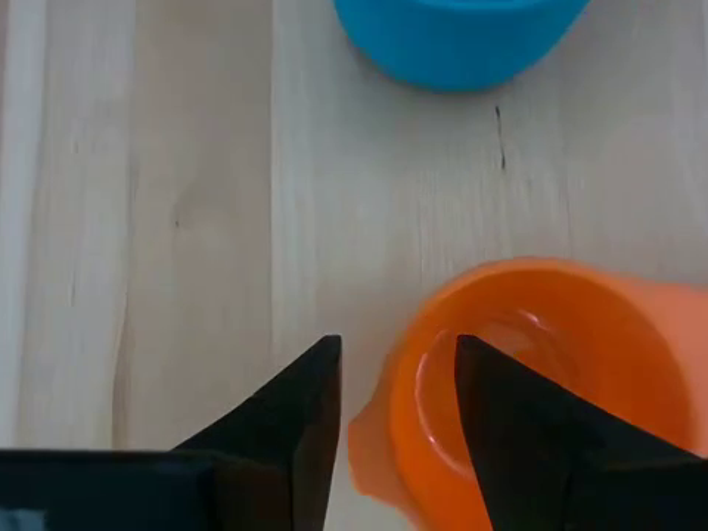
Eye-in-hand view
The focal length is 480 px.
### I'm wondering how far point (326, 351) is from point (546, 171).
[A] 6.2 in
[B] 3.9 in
B

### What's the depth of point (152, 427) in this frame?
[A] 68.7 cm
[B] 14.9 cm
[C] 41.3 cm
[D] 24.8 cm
B

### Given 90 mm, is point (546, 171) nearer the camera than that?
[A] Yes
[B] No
B

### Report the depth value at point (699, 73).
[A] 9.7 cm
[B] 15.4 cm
B

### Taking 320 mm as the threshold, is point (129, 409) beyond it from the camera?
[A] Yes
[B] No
B

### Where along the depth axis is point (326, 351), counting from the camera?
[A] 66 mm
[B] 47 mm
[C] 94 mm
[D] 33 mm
C

